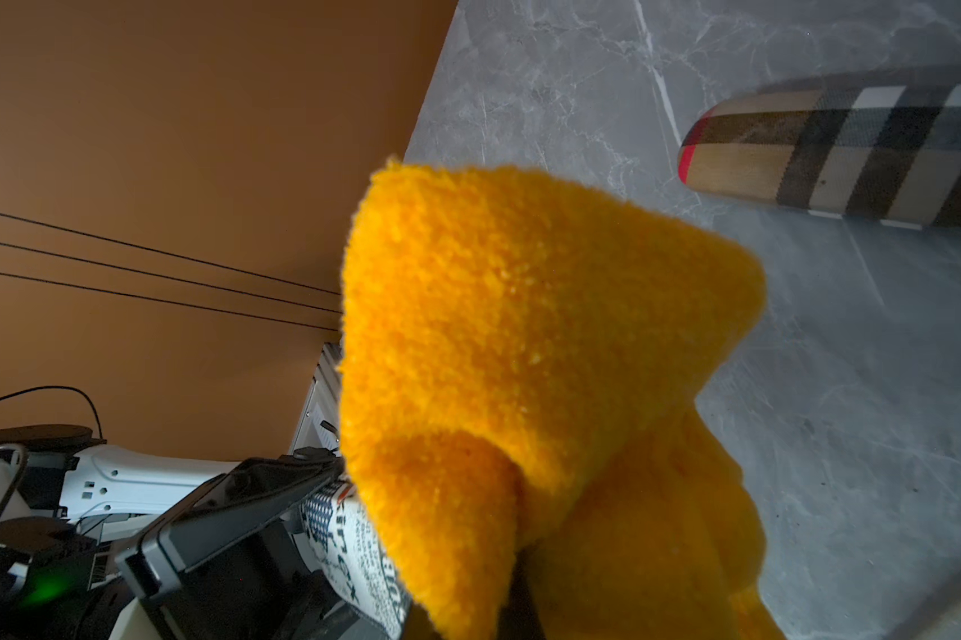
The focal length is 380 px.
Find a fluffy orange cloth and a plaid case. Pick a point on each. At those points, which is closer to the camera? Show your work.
Fluffy orange cloth: pixel (472, 284), depth ≈ 5.9 cm
Plaid case: pixel (900, 155), depth ≈ 19.1 cm
Comparison: 5.9 < 19.1
Closer to the camera: fluffy orange cloth
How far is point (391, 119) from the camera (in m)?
0.65
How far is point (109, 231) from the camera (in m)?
0.53
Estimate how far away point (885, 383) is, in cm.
20.7
